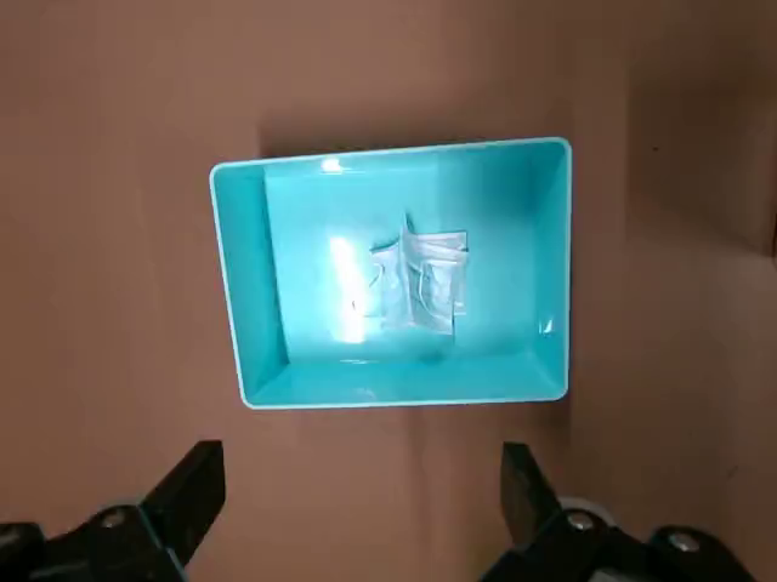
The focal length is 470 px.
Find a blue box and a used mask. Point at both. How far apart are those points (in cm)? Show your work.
Blue box: pixel (248, 284), depth: about 48.7 cm
Used mask: pixel (421, 284), depth: about 53.5 cm
Gap across the image: about 18.3 cm
Depth gap = 53.5 - 48.7 = 4.8 cm
Straight-line distance = sqrt(gap across the image^2 + depth gap^2) = sqrt(18.3^2 + 4.8^2) = 18.9 cm
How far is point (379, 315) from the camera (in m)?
0.55
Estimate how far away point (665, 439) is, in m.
0.55
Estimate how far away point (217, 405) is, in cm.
58.8
